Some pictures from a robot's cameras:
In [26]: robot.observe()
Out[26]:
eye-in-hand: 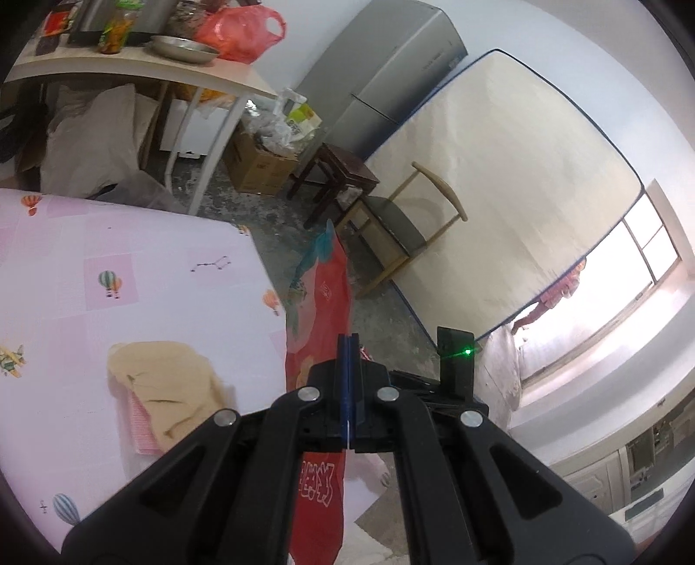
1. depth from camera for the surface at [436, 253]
1.60m
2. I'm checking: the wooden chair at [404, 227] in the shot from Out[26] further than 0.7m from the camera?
Yes
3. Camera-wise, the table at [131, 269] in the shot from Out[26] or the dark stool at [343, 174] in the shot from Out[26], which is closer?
The table
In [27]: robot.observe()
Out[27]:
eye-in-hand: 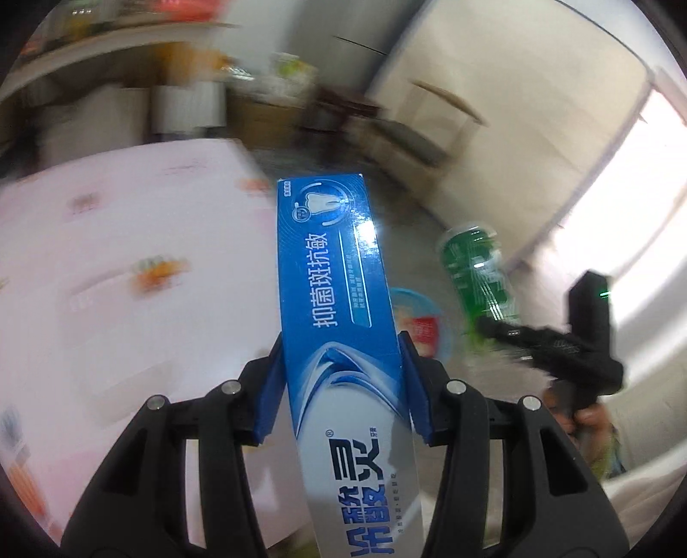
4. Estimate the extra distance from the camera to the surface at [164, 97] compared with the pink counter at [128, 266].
0.70m
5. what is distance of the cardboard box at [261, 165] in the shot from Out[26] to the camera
1.30m
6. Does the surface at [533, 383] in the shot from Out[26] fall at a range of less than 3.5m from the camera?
Yes
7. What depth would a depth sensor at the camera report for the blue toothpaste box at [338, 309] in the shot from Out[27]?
0.11m
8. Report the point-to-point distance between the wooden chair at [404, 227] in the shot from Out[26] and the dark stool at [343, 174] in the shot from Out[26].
0.43m
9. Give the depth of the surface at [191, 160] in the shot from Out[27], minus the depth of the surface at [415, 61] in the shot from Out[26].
-0.89m
